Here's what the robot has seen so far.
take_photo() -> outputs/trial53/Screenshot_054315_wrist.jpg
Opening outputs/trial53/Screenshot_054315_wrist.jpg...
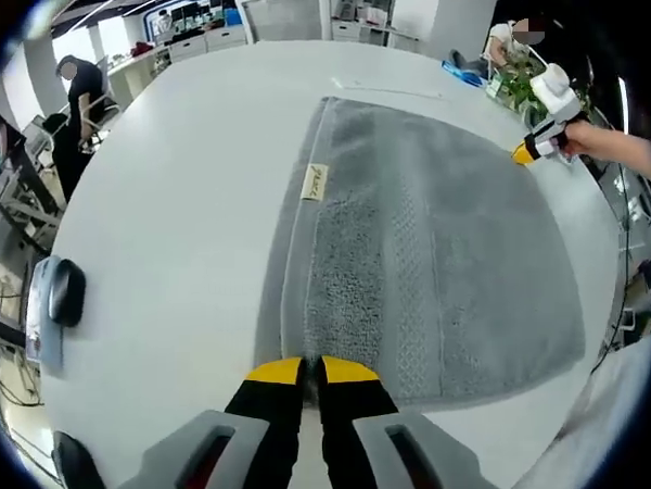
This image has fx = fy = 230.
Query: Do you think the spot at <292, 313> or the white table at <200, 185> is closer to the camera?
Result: the spot at <292, 313>
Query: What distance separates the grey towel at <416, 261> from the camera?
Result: around 0.147 m
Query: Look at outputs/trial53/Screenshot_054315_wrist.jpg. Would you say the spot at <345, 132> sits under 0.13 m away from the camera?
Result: no
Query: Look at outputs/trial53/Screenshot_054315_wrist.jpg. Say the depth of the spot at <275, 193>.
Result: around 0.181 m
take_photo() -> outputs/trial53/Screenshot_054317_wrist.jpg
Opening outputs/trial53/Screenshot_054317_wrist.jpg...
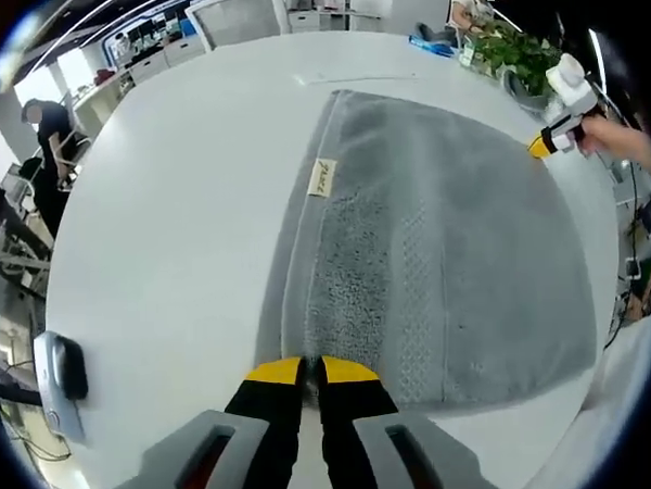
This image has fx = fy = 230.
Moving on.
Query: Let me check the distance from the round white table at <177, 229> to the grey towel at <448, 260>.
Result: around 0.210 m
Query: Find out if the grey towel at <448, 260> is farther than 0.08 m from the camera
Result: yes
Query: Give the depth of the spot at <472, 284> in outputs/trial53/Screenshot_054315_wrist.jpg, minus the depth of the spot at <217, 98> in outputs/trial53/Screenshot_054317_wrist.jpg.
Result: -0.135 m
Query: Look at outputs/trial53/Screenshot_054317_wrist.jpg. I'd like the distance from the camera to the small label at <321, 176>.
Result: around 0.169 m
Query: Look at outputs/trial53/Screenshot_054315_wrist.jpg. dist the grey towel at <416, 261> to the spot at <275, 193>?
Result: around 0.120 m
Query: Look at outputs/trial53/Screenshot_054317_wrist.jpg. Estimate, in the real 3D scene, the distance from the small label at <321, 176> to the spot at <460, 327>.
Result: around 0.147 m
